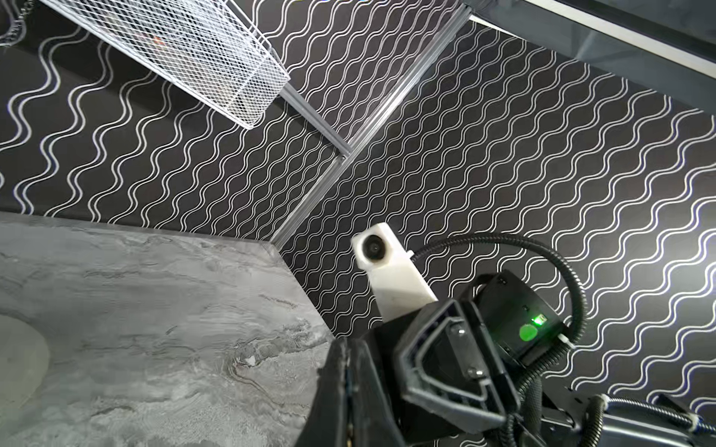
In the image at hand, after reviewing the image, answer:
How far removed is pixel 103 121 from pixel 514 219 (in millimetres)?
826

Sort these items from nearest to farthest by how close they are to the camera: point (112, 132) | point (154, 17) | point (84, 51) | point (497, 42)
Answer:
point (154, 17) < point (84, 51) < point (112, 132) < point (497, 42)

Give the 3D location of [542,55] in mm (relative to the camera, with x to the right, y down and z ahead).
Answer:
(488, -368, 640)

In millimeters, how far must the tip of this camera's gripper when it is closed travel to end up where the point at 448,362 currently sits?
85

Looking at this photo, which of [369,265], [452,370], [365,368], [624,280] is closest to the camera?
[365,368]

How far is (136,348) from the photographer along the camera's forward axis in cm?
34.9

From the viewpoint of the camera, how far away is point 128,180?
0.469 meters

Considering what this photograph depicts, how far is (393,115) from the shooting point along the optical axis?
0.805 meters

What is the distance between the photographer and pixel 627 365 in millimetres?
484

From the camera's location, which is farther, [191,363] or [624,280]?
[624,280]

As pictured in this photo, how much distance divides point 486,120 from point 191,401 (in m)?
0.823

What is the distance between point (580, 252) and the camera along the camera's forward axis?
538 millimetres

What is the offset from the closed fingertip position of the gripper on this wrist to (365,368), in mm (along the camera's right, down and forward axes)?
(5, -6, -19)

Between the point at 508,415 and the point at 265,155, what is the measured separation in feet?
2.094

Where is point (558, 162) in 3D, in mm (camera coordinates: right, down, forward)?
(482, -102, 584)

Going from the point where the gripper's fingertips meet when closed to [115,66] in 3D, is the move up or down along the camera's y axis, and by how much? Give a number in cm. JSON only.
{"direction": "up", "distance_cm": 24.6}

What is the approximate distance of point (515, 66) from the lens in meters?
0.665

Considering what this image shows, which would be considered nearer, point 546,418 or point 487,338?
point 487,338

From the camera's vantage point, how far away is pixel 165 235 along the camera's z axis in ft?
1.770

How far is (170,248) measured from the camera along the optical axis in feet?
1.715

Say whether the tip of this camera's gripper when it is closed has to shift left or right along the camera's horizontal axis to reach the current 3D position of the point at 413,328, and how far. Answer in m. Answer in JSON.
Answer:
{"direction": "right", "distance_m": 0.035}

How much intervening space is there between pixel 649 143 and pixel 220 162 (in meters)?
0.923

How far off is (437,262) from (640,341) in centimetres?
39.1

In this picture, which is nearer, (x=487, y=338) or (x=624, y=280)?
(x=487, y=338)

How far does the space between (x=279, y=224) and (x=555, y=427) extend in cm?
78.3

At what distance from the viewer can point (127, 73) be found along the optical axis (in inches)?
14.94

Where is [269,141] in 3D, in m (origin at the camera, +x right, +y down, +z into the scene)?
(-0.207, -0.159, 0.627)
